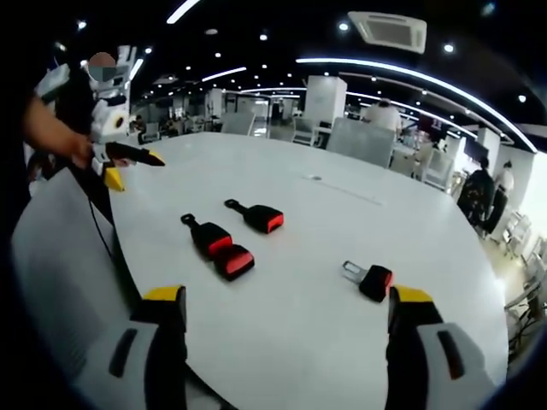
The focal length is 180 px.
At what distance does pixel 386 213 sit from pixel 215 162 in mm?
673

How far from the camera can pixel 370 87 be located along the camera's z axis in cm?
439.1

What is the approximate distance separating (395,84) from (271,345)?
6.18 meters

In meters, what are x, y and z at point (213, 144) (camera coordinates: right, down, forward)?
(-0.442, -0.425, 1.079)

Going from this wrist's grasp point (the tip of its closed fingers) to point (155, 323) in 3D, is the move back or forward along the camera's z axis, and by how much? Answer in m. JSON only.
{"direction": "back", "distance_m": 0.067}

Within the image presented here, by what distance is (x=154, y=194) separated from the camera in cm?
43.9

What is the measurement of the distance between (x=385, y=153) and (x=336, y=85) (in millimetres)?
4557

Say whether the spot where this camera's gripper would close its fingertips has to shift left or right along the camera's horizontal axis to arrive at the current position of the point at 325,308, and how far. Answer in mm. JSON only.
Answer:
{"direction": "right", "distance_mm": 56}

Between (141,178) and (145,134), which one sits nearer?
(141,178)

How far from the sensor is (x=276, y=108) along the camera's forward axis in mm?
5793

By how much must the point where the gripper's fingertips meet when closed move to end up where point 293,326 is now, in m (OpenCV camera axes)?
(0.012, 0.082, 0.062)

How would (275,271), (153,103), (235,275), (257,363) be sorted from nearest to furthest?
(257,363) → (235,275) → (275,271) → (153,103)

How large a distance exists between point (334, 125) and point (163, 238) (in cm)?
124.2

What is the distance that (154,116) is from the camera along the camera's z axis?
4.56 meters

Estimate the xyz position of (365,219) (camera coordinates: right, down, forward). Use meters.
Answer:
(0.215, 0.027, 0.421)

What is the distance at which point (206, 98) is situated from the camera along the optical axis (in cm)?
528.6

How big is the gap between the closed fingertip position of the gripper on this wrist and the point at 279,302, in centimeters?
11.1

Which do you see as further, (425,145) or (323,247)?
(425,145)

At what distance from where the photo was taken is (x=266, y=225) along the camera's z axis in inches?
12.91

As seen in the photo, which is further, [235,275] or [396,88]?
[396,88]

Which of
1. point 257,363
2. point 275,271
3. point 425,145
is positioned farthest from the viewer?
point 425,145

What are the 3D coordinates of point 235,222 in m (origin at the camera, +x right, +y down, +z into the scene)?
(-0.093, 0.028, 0.366)

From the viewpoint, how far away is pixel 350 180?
2.208 ft

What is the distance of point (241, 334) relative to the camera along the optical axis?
17.1cm

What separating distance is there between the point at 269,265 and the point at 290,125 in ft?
19.30

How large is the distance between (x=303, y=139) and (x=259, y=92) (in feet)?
14.48

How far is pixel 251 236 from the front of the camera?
33.3cm
